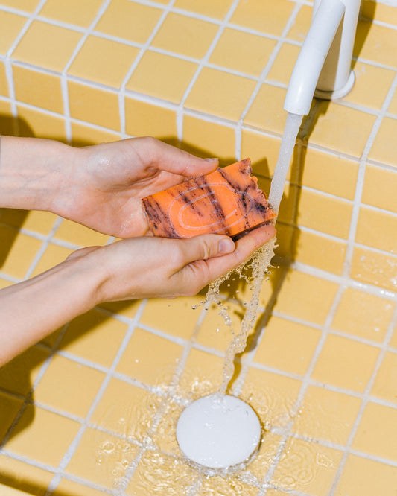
**What depth would a depth sensor at the camera report for the white drain cover? Round it.**
It's 77 cm away.

**Which is closer to where the photo was taken from, the spot at <228, 318> or the spot at <13, 348>?**
The spot at <13, 348> is nearer the lens.

**What is the distance between the camera and the orange soap bar? Round it.**
Looks like 71 cm.

**How far from the camera would you say the spot at <317, 156> is? Round it.**
Close to 73 cm.

**What is the distance between the camera and the spot at <106, 227>? Round it.**
The camera is 78 cm from the spot at <106, 227>.

